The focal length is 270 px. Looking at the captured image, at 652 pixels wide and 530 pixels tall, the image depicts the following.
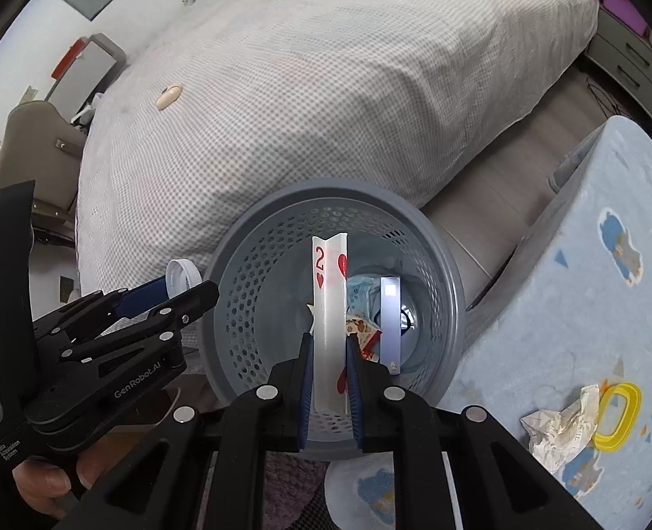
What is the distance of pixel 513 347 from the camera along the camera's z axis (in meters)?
0.18

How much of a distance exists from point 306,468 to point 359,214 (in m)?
0.46

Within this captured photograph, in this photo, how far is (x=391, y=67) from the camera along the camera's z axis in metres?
0.23

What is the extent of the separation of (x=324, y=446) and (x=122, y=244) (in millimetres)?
319

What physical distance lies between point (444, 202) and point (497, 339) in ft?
1.81

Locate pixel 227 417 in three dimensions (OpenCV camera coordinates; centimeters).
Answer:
(-2.7, 4.2, 6.2)

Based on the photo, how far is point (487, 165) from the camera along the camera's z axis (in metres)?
0.64

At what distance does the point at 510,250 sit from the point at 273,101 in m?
0.64

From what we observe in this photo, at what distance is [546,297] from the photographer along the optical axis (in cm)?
17.7

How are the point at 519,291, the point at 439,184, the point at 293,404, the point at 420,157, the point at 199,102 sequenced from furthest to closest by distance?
the point at 439,184 → the point at 420,157 → the point at 199,102 → the point at 519,291 → the point at 293,404

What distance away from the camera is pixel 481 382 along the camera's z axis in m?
0.18

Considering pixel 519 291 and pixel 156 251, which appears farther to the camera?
pixel 156 251

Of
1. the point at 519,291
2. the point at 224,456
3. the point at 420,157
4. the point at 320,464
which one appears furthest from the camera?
the point at 320,464

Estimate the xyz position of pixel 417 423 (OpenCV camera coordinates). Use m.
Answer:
(0.024, 0.042, 0.060)

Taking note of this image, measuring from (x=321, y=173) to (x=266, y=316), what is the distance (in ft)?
0.68

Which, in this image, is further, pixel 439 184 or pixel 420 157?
pixel 439 184

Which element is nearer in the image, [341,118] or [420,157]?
[341,118]

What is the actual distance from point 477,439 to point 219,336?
11.23 inches

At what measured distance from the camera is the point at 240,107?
252 mm

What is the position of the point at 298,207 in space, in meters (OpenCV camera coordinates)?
(-0.030, -0.062, 0.284)

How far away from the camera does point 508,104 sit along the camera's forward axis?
0.41m

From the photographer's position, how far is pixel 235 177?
0.826 feet

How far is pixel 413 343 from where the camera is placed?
1.278 ft
